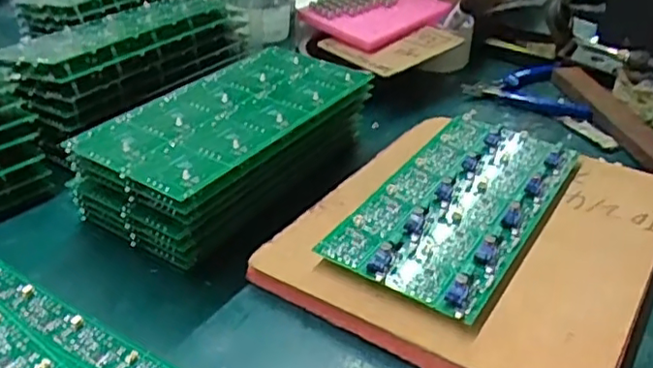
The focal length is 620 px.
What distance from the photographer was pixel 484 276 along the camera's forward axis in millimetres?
372

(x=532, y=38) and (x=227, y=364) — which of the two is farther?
(x=532, y=38)

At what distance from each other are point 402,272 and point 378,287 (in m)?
0.017

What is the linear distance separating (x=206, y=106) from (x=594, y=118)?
377mm

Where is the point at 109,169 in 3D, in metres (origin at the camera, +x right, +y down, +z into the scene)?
(-0.136, -0.009, 0.389)

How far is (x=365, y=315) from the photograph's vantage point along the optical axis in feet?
1.177

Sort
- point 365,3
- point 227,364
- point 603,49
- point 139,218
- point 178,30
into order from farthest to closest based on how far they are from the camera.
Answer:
point 365,3 → point 603,49 → point 178,30 → point 139,218 → point 227,364

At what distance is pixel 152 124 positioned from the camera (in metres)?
0.436

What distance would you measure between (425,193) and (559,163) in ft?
0.401

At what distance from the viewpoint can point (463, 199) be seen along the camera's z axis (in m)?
0.440

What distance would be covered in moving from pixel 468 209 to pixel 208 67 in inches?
13.18

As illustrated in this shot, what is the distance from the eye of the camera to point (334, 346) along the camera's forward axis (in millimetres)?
365

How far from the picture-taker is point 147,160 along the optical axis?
393 millimetres

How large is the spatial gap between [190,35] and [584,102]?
39.7cm

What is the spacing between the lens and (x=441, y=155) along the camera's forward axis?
49.7 centimetres

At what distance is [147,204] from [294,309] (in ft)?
0.370

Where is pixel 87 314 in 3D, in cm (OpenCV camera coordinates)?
(-14.7, 8.0, 38.1)

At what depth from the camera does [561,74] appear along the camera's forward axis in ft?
2.268

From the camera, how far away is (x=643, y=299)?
37.1 cm

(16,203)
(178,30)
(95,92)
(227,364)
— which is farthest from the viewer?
(178,30)

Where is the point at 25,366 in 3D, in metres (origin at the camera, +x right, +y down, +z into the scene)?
(-0.141, 0.086, 0.292)

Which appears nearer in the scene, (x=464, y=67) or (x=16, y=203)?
(x=16, y=203)

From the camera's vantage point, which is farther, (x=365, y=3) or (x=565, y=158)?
(x=365, y=3)
